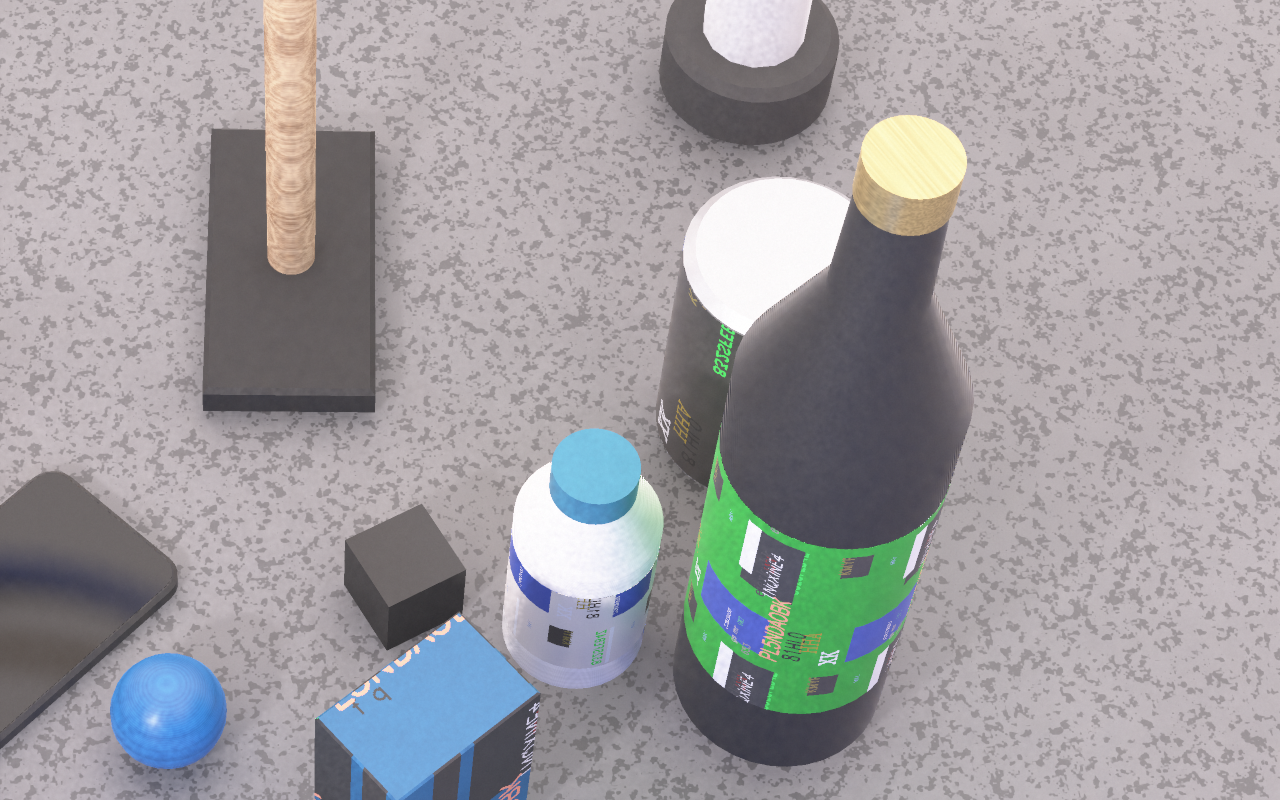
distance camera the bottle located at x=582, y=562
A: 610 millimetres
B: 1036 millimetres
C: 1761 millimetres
B
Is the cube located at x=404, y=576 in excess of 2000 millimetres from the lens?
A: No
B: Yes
A
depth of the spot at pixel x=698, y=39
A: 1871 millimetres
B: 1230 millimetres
B
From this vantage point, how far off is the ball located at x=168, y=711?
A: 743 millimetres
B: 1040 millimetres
B
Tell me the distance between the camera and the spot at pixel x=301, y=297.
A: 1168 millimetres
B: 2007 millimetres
A
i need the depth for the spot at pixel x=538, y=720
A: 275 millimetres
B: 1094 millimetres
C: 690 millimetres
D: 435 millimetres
B
